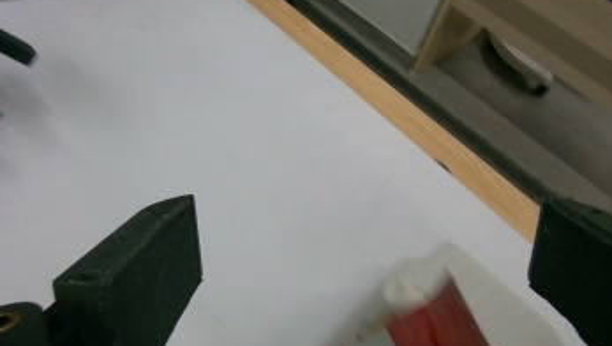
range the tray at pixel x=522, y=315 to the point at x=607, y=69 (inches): 47.4
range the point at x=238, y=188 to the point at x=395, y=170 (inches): 7.7
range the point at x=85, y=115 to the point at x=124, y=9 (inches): 8.5
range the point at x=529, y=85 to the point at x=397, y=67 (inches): 26.5
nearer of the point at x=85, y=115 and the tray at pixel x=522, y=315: tray at pixel x=522, y=315
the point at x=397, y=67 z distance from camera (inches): 65.5
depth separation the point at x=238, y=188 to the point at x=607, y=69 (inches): 28.9
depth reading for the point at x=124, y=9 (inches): 22.7
